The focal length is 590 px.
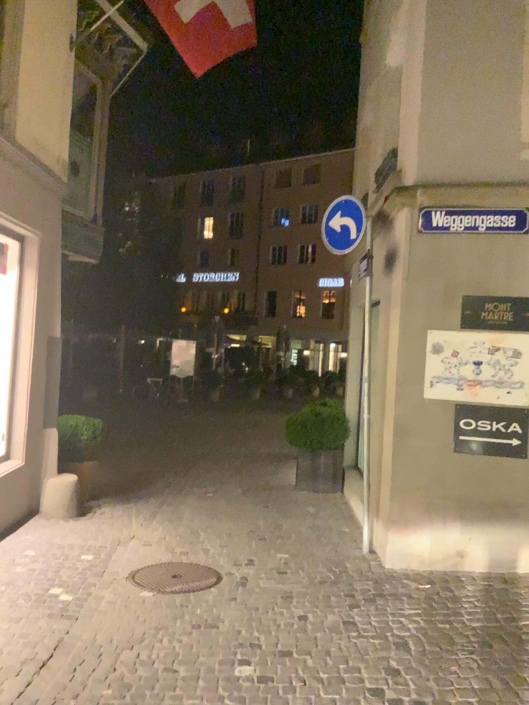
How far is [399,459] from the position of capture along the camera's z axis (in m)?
4.93

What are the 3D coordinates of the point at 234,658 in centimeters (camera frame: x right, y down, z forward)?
(-16, 172, 325)

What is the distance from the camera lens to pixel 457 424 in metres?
4.83

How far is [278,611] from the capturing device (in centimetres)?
387

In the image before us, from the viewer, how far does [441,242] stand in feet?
16.1

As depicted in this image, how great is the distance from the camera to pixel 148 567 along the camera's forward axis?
462cm

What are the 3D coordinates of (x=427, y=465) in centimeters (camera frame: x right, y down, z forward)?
(135, 100, 490)

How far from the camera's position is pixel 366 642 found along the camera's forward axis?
3.46 meters

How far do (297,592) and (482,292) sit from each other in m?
2.71

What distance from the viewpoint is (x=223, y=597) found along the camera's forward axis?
4.07 metres

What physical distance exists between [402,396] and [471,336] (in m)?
0.74

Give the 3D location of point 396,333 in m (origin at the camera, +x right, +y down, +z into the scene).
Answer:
(1.11, -0.10, 4.95)

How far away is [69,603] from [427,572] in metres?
2.67

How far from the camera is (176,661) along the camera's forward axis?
3.21 m

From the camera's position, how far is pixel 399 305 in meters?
4.96

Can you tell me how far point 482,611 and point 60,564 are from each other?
3.12 meters
